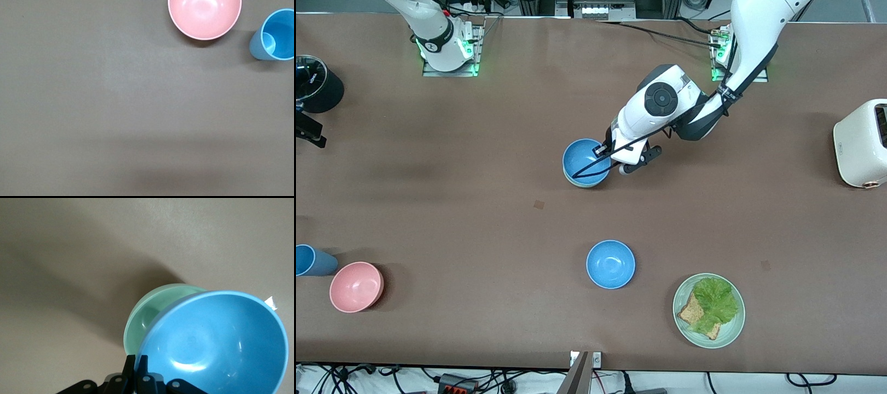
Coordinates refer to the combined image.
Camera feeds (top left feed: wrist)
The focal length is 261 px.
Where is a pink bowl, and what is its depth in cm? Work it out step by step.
Location: (205, 2)
Edge pixels: (167, 4), (241, 4)
Size in the image = 241 - 167 = 74 px
Real size ≈ 13.4 cm
Depth = focal length × real size / size in the image = 261 × 13.4 / 74 = 47.3 cm
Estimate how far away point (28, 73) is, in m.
0.535
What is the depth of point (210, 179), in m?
0.570
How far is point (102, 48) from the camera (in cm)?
53.0
